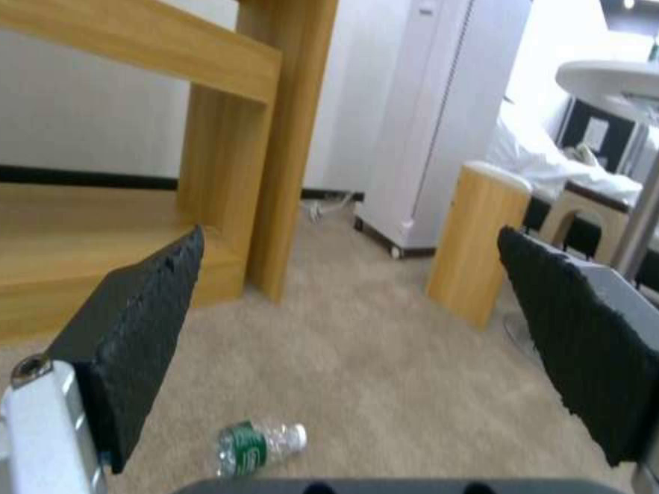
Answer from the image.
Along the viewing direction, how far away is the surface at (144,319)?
It's 8.6 cm away.

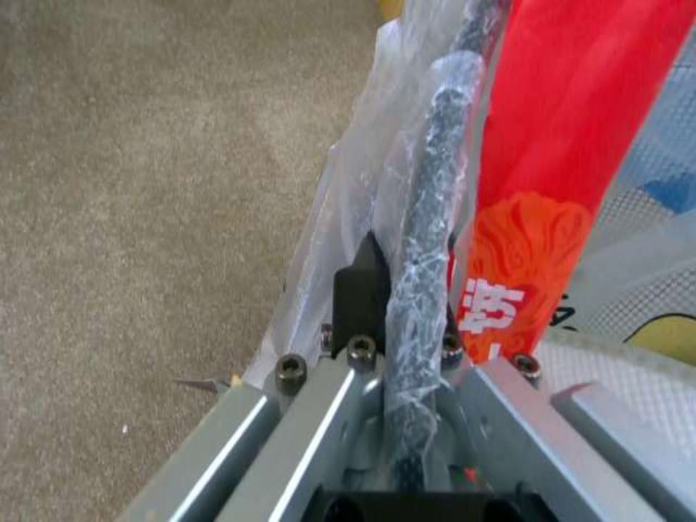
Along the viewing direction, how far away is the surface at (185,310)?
It's 36.8 cm away.

